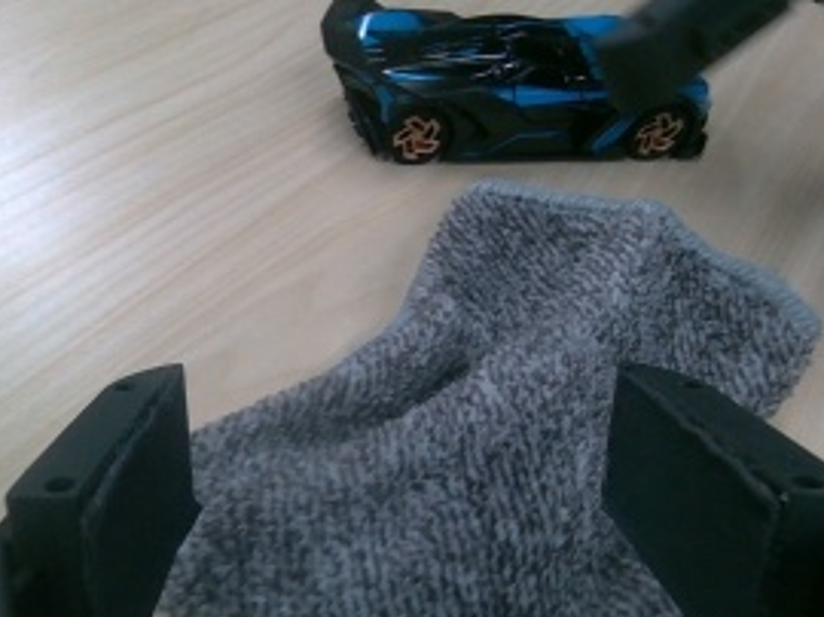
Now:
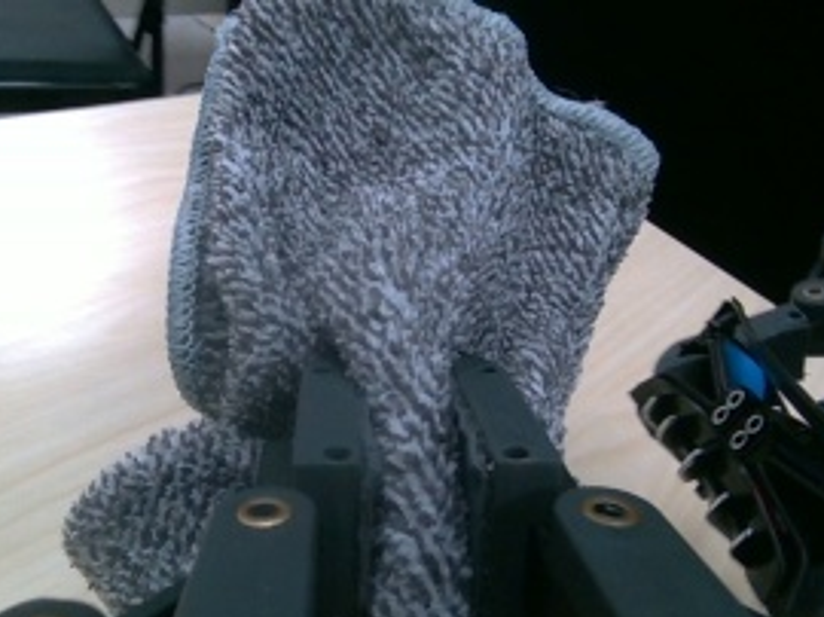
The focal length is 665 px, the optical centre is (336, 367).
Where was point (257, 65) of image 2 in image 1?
moved
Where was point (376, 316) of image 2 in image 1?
moved
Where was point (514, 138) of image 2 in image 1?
moved
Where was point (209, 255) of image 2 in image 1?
moved
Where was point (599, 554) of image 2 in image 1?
on the gripper
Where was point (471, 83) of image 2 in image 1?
moved
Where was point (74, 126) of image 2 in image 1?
out of view
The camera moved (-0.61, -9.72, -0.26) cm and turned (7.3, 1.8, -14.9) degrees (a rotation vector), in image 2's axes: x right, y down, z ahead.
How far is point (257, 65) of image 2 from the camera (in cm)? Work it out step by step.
Same point in image 1: it moved, so can't triangulate
Depth ≈ 10.7 cm
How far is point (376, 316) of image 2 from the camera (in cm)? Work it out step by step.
Same point in image 1: it moved, so can't triangulate
Depth ≈ 9.4 cm
